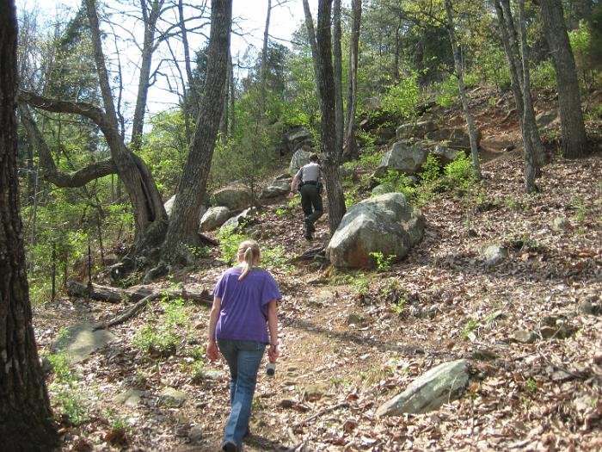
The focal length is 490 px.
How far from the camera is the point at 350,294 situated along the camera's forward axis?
8.10m

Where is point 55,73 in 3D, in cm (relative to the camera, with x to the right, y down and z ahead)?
(-701, -434, 1393)

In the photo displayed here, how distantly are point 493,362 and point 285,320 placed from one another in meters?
3.50

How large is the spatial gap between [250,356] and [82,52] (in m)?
13.5

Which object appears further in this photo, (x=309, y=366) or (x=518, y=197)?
(x=518, y=197)

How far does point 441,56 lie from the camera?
2852cm

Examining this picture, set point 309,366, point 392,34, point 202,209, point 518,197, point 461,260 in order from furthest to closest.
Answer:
1. point 392,34
2. point 202,209
3. point 518,197
4. point 461,260
5. point 309,366

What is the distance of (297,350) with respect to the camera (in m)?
6.60

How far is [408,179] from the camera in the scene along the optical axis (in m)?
13.2

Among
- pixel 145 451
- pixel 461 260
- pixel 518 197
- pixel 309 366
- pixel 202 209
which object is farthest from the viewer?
pixel 202 209

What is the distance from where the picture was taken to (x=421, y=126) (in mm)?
17266

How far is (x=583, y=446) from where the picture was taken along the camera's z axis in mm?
3418

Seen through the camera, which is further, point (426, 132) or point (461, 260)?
point (426, 132)

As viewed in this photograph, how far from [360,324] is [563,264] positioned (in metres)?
3.03

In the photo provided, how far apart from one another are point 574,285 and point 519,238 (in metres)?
2.08

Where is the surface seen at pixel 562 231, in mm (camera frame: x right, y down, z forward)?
(4464, 88, 8320)

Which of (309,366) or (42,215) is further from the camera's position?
(42,215)

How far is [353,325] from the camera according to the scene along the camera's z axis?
7.01 meters

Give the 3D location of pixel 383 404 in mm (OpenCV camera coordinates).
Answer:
(793, 1720, 4715)

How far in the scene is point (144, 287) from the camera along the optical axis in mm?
9398

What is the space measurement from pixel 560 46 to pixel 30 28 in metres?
15.6

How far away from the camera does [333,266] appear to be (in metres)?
9.23

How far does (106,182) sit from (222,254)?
10632mm
